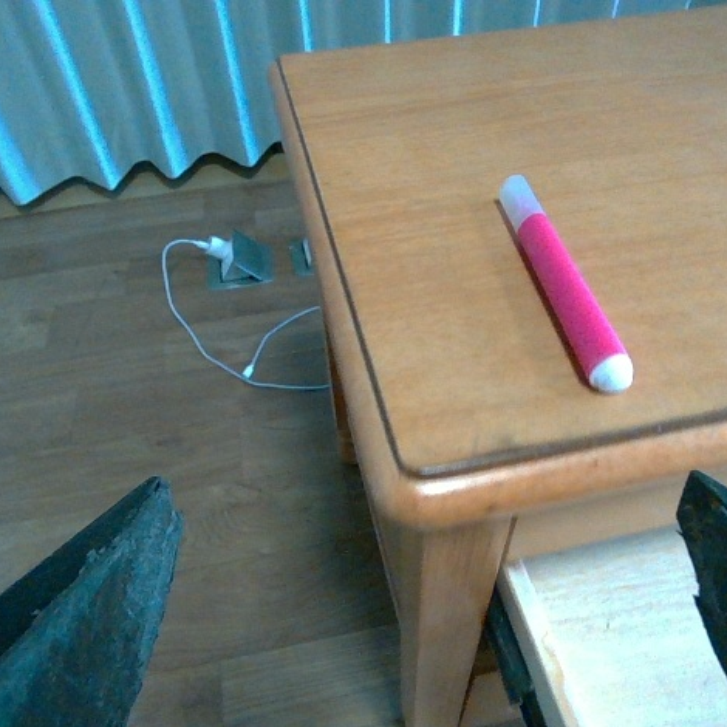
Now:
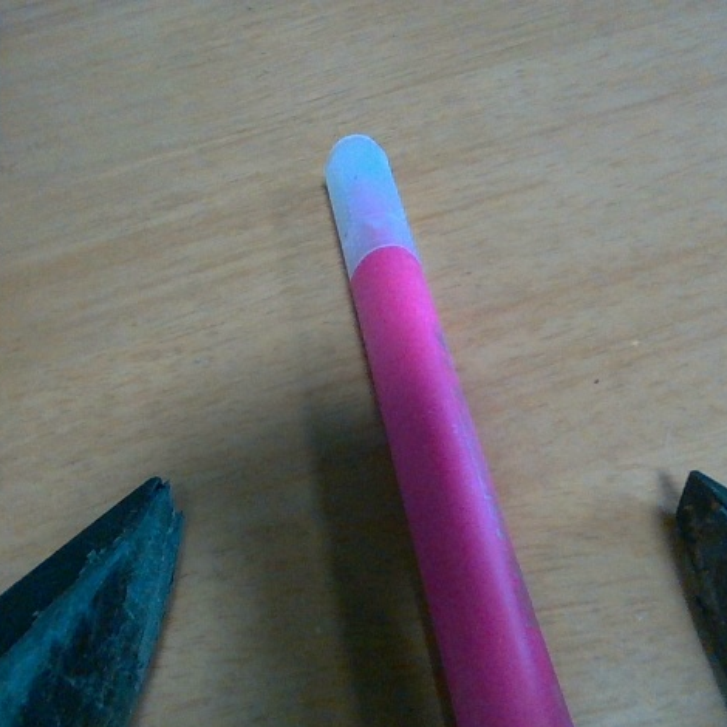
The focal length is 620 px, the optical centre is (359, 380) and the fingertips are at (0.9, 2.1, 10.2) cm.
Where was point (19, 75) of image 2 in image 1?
[322, 145]
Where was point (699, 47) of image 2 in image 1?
[682, 162]
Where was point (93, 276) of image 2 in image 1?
[384, 225]
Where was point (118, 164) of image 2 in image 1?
[385, 185]
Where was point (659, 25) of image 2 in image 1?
[662, 152]
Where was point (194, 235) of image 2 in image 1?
[431, 215]
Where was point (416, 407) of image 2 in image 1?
[554, 262]
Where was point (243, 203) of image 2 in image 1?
[454, 204]
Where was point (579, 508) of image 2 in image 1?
[624, 313]
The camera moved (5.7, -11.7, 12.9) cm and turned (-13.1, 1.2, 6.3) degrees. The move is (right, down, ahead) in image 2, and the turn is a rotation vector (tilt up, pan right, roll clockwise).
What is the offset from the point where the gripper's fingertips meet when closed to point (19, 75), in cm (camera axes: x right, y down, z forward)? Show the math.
In image 1: (322, 145)
Lens distortion: small
With the camera's turn undone = (322, 145) rotated by (13.1, -1.2, -6.3) degrees = (266, -29)
Parallax in x = 266 - 19 = 247 px
Pixels from centre = 266 - 359 = -93 px
Depth = (focal length · move right - pixels from centre · move ahead) / parallax = (620 · 5.7 - (-93) · 12.9) / 247 = (3534 - (-1199.7)) / 247 = 4733.7 / 247 = 19.2 cm
Right of the camera ≈ -10.7 cm
Down from the camera ≈ -9.5 cm
From the fingertips = (right, down, depth) - fingertips = (-10.7, -9.5, 19.2) - (0.9, 2.1, 10.2) = (-11.6, -11.6, 9.0) cm
Between the fingers? no
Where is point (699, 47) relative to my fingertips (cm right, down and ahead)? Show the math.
In image 1: (682, 162)
Lens distortion: small
With the camera's turn undone = (682, 162) rotated by (13.1, -1.2, -6.3) degrees = (668, -50)
Parallax in y = -50 - 47 = -97 px
Pixels from centre = -50 - 380 = -430 px
Depth = (focal length · move down - pixels from centre · move ahead) / parallax = (620 · (-11.7) - (-430) · 12.9) / (-97) = (-7254 - (-5547)) / (-97) = -1707 / (-97) = 17.6 cm
Right of the camera = (x - centre x) · depth / focal length = (699 - 359) · 17.6 / 620 = 9.7 cm
Down from the camera = (y - centre y) · depth / focal length = (47 - 380) · 17.6 / 620 = -9.5 cm
From the fingertips = (right, down, depth) - fingertips = (9.7, -9.5, 17.6) - (0.9, 2.1, 10.2) = (8.8, -11.6, 7.4) cm
Between the fingers? no
